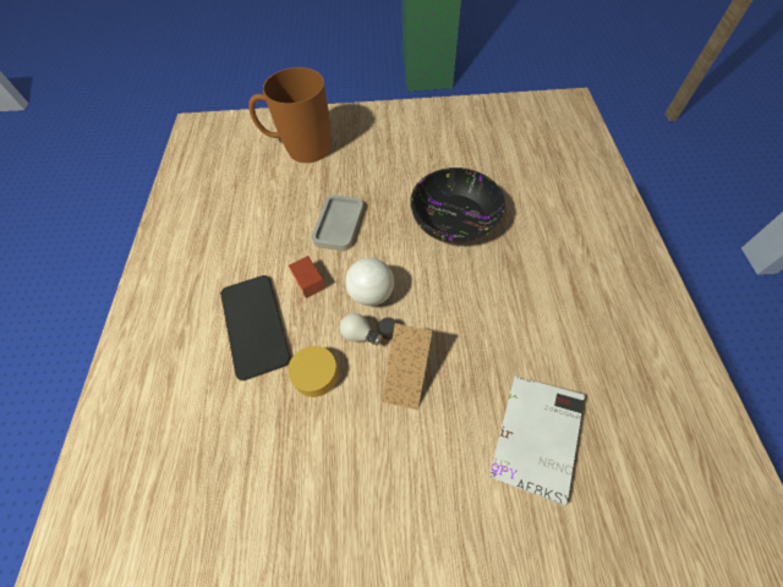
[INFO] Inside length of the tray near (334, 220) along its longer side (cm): 8.8 cm
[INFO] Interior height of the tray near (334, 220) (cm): 0.8 cm
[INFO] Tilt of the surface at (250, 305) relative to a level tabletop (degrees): 0 degrees
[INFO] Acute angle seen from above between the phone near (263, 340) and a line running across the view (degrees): 69 degrees
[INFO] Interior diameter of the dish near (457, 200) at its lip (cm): 13.4 cm
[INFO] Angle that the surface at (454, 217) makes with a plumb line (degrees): 90 degrees
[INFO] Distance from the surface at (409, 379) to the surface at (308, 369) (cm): 12.6 cm
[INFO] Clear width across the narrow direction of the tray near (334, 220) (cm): 5.1 cm
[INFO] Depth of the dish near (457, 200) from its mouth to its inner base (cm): 3.8 cm
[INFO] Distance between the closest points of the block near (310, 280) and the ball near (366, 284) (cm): 3.5 cm
